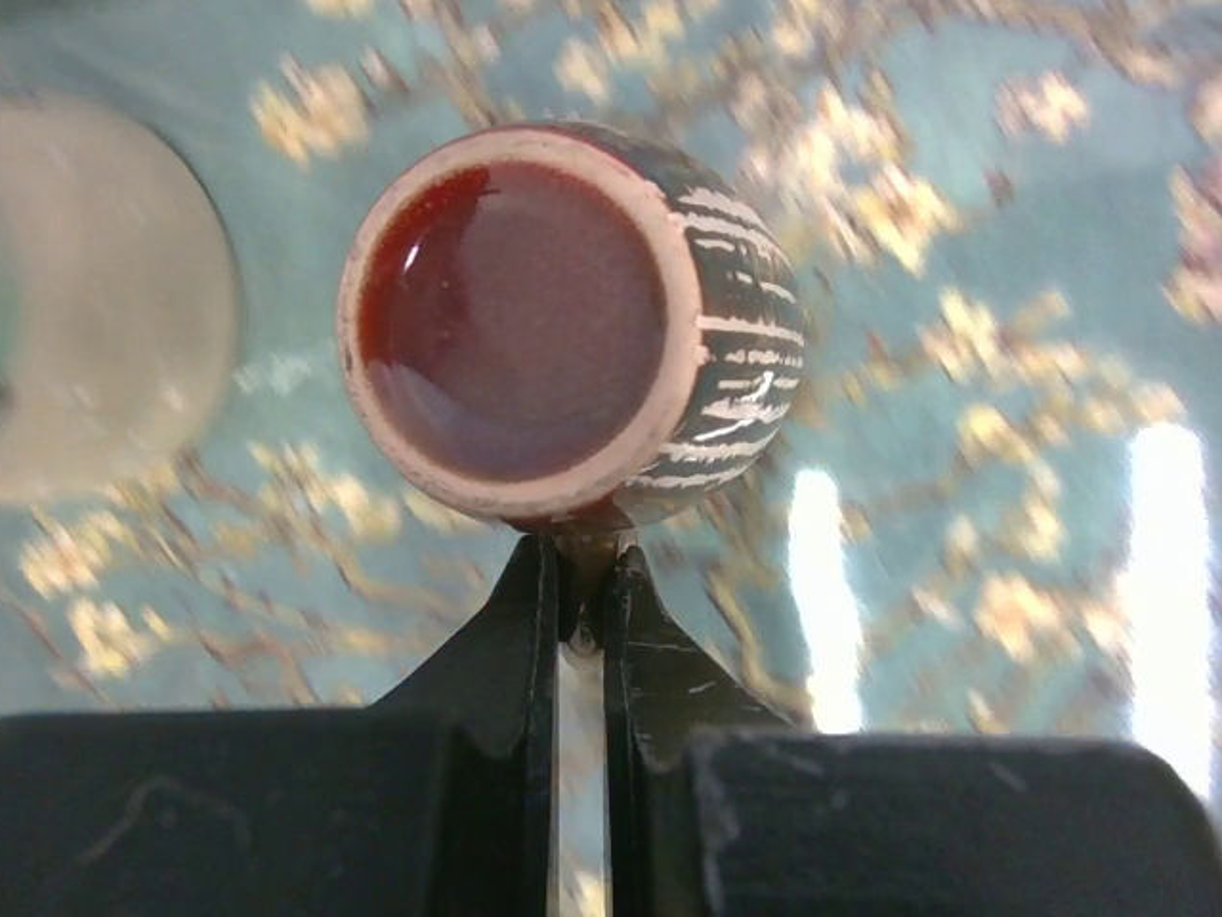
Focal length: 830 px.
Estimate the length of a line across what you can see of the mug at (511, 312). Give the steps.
True span ≈ 5.9 cm
Opposite edges: (346, 261), (788, 399)
Span in pixels = sqrt((788 - 346)^2 + (399 - 261)^2) = 463 px
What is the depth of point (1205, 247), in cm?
15.3
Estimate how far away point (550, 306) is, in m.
0.093
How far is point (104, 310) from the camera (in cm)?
15.2
